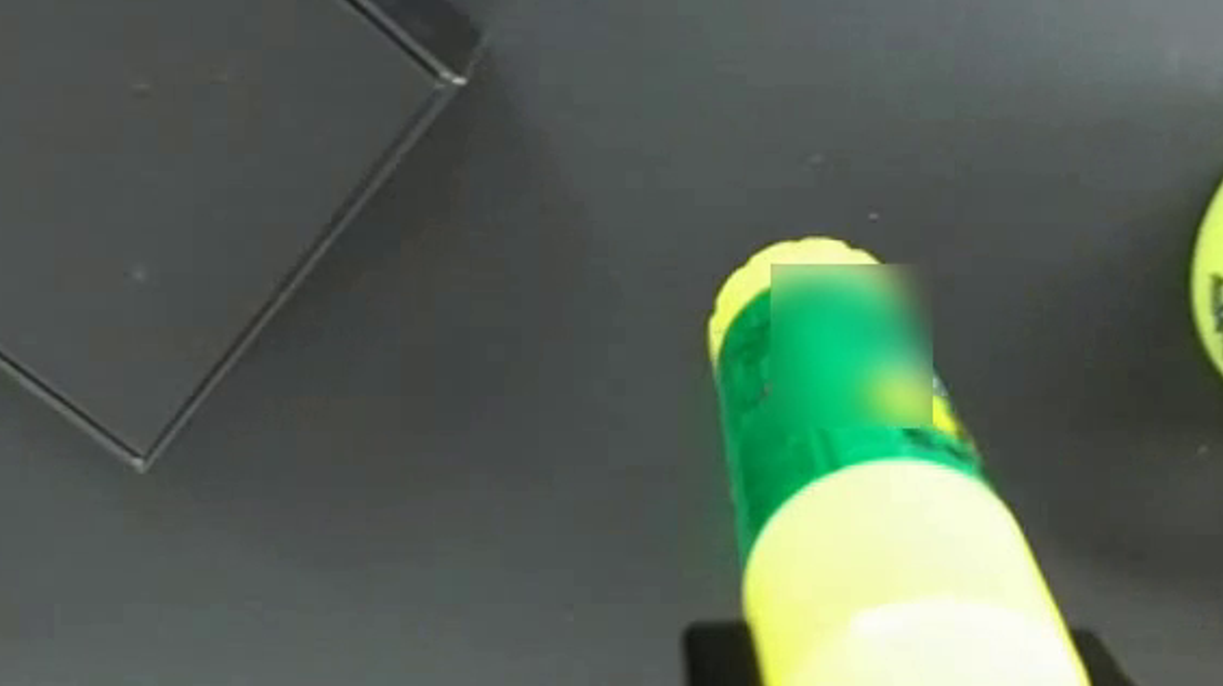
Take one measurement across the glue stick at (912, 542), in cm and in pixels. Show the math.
True size ≈ 2.8 cm
Endpoints: (744, 583), (1011, 519)
Apparent size = √((1011 - 744)² + (583 - 519)²) = 275 px
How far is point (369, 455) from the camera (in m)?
0.40
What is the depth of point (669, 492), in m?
0.40
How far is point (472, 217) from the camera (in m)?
0.37
